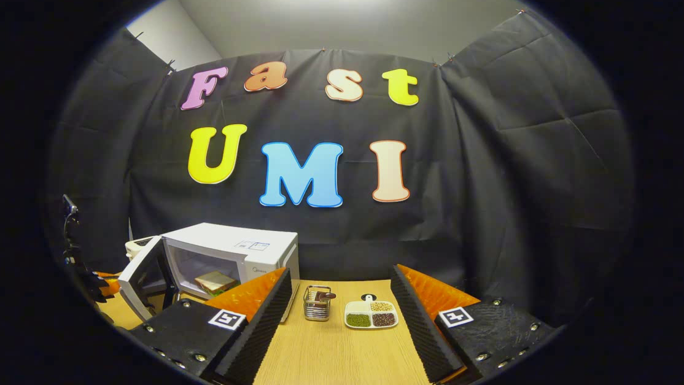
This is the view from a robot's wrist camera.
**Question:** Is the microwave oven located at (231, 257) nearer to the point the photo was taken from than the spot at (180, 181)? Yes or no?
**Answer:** yes

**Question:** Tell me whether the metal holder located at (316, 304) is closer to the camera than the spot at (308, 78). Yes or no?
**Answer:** yes

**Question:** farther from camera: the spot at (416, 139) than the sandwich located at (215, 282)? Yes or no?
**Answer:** yes

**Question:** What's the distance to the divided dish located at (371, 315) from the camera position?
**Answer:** The divided dish located at (371, 315) sits about 45.4 cm away.

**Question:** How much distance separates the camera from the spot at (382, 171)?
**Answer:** Approximately 80.8 cm.

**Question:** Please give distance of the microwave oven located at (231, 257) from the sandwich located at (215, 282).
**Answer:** 17.3 cm

